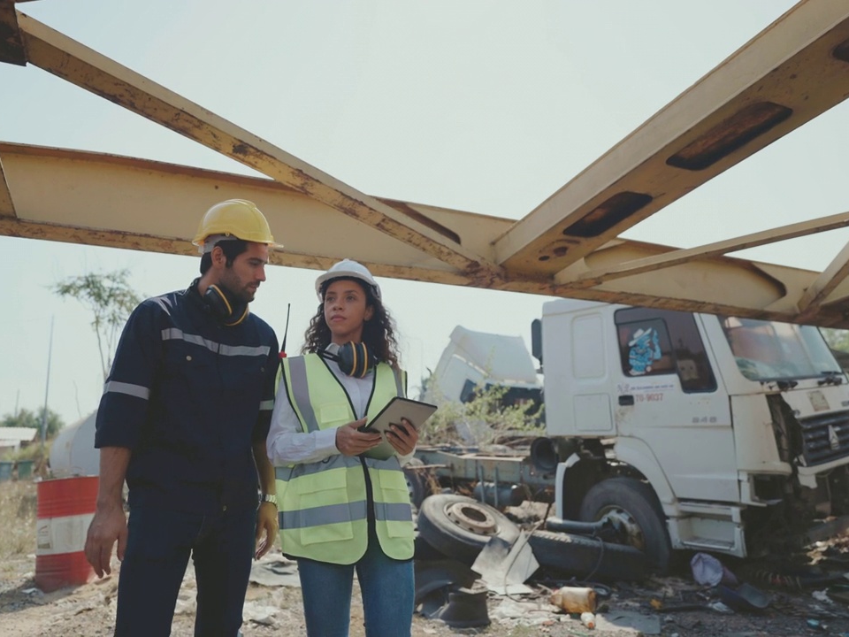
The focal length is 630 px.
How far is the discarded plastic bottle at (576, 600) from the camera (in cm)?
484.8
